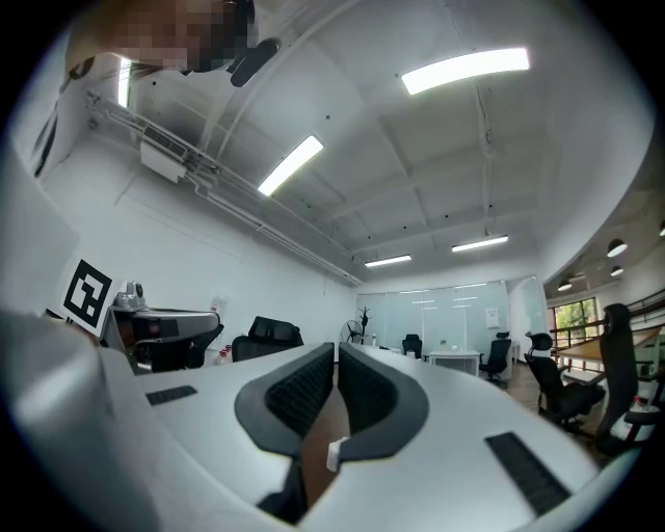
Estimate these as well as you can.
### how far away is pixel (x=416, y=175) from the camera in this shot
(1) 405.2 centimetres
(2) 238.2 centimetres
2

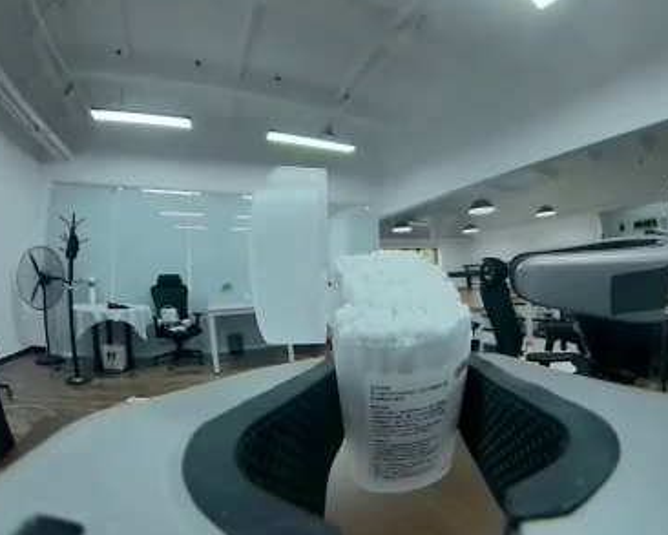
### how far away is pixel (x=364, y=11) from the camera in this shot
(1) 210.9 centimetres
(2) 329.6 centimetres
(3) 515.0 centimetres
1

